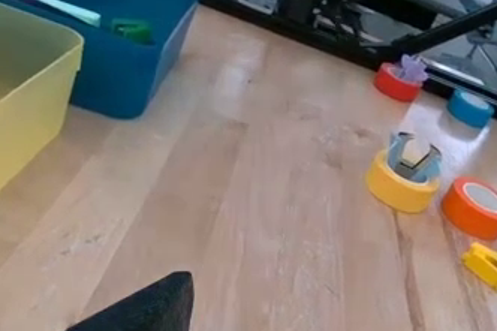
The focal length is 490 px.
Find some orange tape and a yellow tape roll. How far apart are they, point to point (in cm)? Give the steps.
Orange tape: at (476, 207), depth ≈ 42.5 cm
Yellow tape roll: at (404, 195), depth ≈ 41.4 cm
Gap in the image plane ≈ 6.6 cm
Depth gap = 42.5 - 41.4 = 1.1 cm
Distance = sqrt(gap in the image plane^2 + depth gap^2) = sqrt(6.6^2 + 1.1^2) = 6.7 cm
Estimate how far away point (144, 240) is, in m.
0.289
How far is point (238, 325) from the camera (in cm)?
26.5
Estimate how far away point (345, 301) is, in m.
0.309
